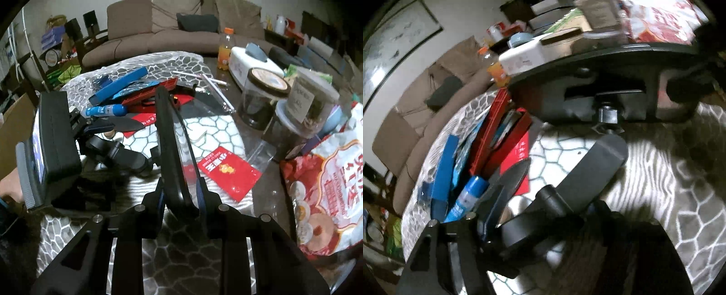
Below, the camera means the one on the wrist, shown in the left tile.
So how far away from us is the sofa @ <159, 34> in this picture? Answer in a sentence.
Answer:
Its depth is about 0.919 m.
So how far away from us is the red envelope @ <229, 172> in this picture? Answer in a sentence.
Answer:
Its depth is about 0.196 m.
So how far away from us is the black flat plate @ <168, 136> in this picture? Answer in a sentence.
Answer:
Its depth is about 0.115 m.
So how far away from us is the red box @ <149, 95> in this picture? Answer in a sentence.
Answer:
Its depth is about 0.248 m.
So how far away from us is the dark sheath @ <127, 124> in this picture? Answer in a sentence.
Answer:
Its depth is about 0.264 m.
